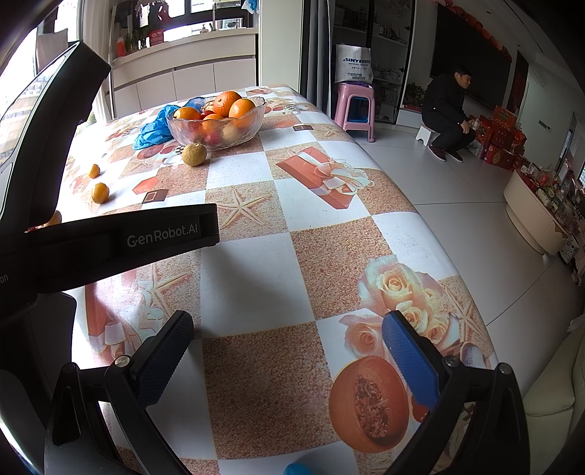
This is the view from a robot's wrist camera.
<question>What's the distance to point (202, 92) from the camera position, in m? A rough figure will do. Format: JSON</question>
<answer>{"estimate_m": 1.22}</answer>
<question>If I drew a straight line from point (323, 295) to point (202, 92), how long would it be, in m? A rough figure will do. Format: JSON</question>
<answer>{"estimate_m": 1.69}</answer>
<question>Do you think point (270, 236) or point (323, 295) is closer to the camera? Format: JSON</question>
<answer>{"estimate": "point (323, 295)"}</answer>
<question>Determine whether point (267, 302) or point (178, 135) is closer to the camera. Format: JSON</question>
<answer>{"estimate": "point (267, 302)"}</answer>
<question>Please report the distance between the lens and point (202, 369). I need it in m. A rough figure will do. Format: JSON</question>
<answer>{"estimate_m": 0.10}</answer>
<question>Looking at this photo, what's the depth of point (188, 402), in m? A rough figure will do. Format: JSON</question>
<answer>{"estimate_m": 0.09}</answer>
